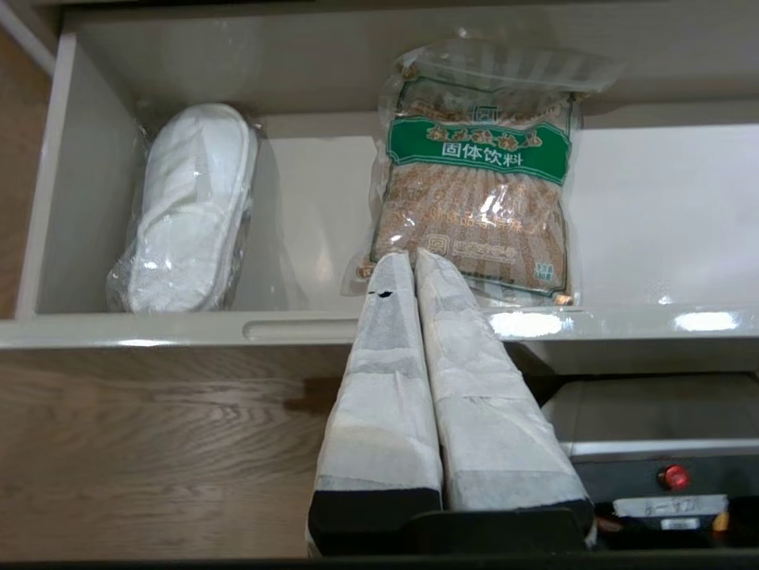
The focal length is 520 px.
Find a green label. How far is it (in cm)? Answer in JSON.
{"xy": [497, 149], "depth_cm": 53.5}
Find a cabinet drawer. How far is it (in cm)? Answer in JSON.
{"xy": [723, 151], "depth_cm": 56.9}
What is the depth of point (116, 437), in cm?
89.8
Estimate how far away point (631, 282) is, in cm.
54.0
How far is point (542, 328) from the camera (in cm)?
31.7
